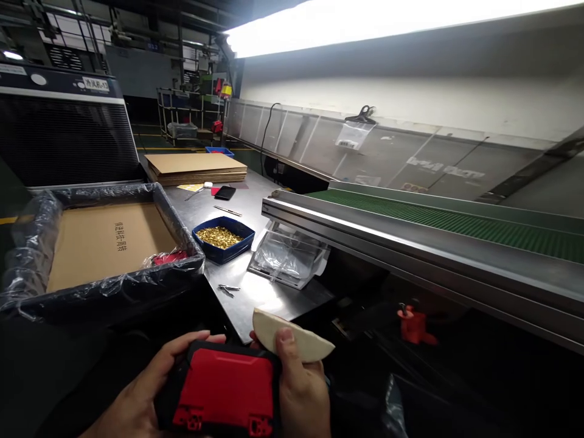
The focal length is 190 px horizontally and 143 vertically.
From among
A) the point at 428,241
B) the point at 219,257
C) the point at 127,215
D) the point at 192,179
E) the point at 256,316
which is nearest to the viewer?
the point at 256,316

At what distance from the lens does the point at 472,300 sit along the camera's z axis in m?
0.372

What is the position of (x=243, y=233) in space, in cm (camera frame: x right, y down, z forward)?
(-16.5, 6.6, 62.5)

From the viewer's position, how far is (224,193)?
0.921 metres

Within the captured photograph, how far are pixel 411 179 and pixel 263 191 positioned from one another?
60.3 cm

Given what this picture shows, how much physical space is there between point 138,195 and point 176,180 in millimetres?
260

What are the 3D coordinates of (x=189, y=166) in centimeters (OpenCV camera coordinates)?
(-51.5, -35.7, 87.6)

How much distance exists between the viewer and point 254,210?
0.833 meters

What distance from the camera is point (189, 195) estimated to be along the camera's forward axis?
0.818 m

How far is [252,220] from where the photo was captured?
751 millimetres

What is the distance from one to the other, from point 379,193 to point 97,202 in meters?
1.037

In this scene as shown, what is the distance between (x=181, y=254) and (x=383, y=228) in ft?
1.650

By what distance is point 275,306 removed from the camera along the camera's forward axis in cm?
48.4

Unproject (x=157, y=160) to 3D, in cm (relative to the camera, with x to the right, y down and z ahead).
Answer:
(-68.5, -40.5, 84.9)

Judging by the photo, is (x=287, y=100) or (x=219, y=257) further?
(x=287, y=100)

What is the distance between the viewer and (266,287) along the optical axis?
1.743ft

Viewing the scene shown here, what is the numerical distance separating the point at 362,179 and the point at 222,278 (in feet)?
2.394

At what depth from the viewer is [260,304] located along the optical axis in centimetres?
47.4

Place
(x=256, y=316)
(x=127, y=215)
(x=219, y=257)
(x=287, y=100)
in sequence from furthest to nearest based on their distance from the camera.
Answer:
(x=287, y=100) → (x=127, y=215) → (x=219, y=257) → (x=256, y=316)

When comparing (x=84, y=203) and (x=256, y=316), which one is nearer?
(x=256, y=316)

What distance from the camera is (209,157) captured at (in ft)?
3.430

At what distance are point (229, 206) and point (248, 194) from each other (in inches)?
7.12

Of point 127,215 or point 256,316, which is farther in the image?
point 127,215
